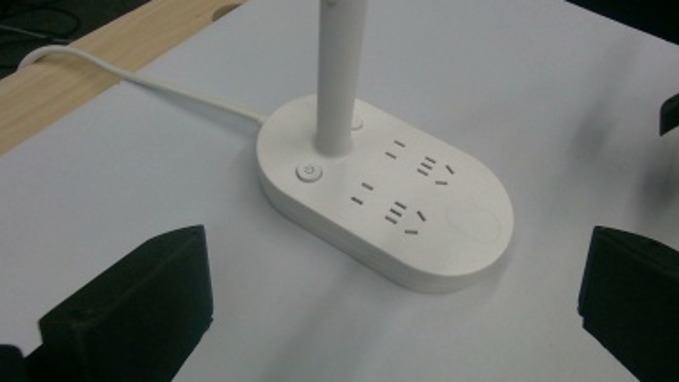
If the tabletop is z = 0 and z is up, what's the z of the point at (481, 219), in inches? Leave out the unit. 1.2
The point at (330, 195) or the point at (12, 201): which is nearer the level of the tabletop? point at (12, 201)
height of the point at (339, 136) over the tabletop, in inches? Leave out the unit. 2.0
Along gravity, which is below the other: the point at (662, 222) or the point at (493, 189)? point at (662, 222)
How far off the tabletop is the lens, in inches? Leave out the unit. 9.2
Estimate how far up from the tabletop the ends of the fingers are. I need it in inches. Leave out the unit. 5.3
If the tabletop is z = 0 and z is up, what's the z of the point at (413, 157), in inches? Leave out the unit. 1.2
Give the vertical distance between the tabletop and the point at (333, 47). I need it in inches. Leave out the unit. 4.4
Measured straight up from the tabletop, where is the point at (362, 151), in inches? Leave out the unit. 1.2
